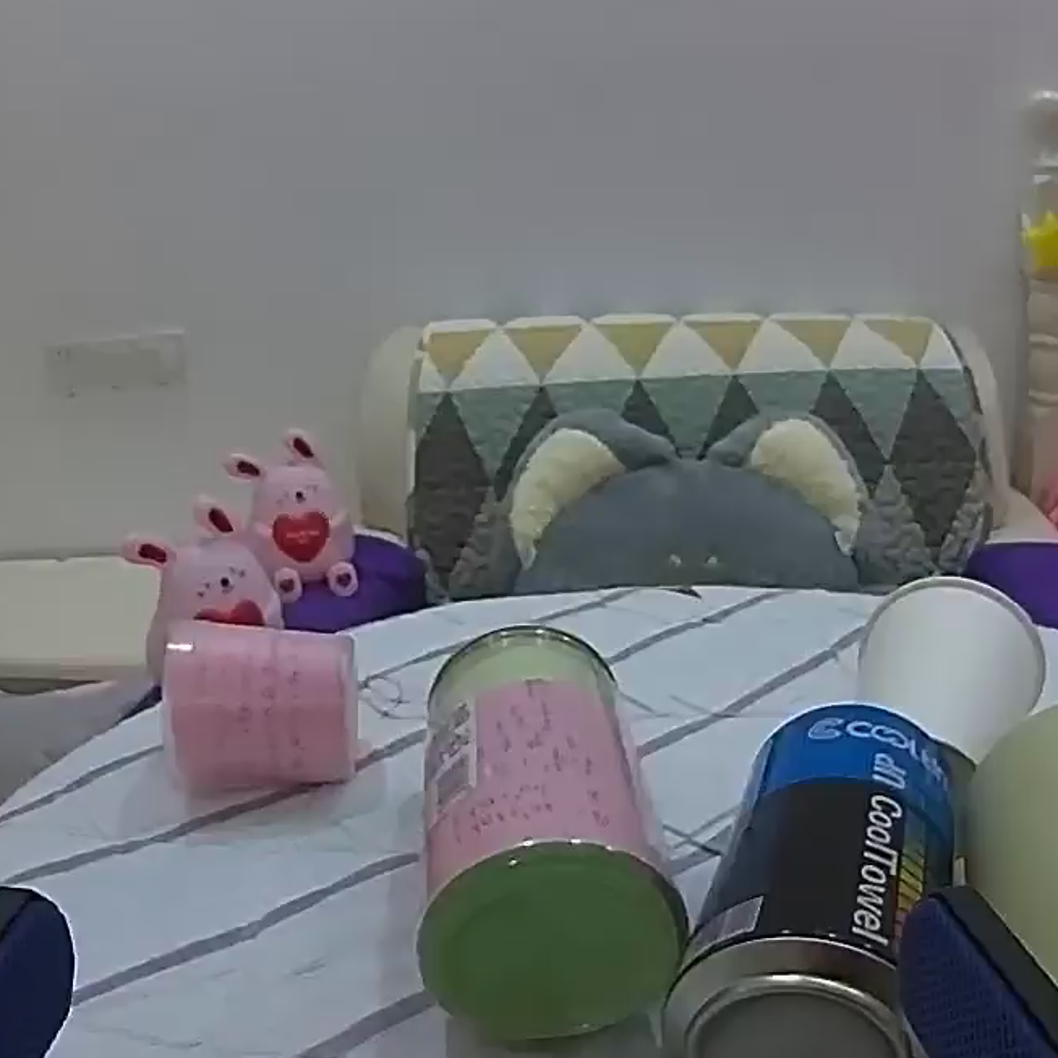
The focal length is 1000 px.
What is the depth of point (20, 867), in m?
0.32
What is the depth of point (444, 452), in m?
1.13
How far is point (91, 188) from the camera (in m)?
1.28
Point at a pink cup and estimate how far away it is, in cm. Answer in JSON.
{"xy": [261, 705], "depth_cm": 35.0}
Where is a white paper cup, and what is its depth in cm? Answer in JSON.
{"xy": [955, 655], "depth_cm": 30.7}
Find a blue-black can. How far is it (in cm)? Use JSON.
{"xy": [784, 1021], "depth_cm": 19.2}
